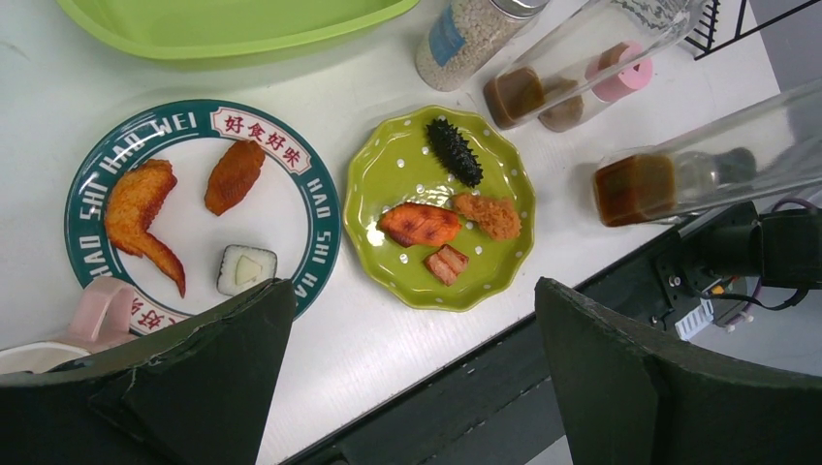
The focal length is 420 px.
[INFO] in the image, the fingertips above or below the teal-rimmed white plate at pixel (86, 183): Below.
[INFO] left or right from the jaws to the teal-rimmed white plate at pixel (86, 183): Left.
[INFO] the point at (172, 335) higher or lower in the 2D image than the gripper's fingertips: Lower.
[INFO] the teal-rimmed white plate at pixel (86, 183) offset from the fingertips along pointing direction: 14.5 cm.
